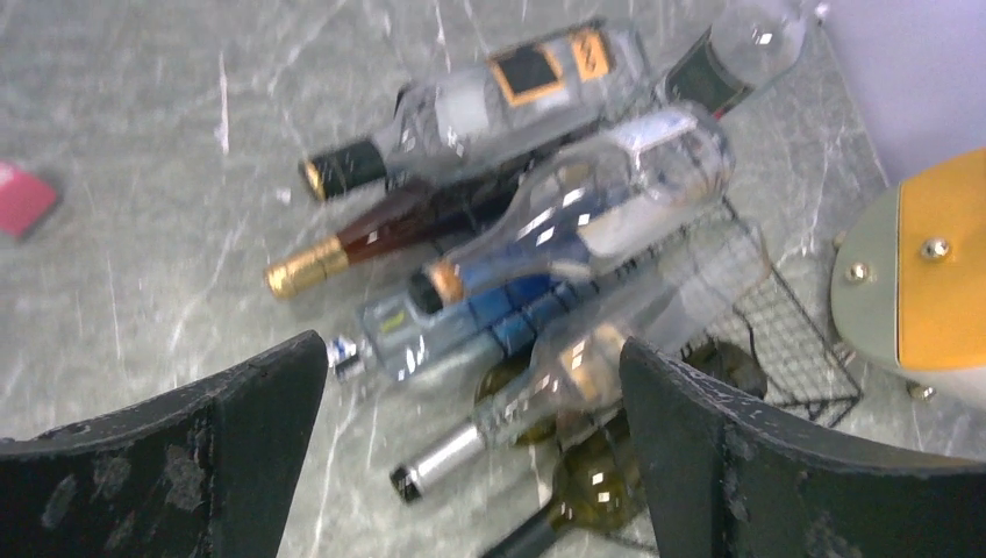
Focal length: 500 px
Q: Right or left: which way to slide the gripper toward the small pink block?
A: left
Q: how much further forward from the gripper tips to the small pink block
Answer in centimeters.
A: about 19.7 cm
Q: The black cap located at <337, 171>: still ahead of the fingertips after they advance 30 cm in the direction they face? (yes/no)
A: no
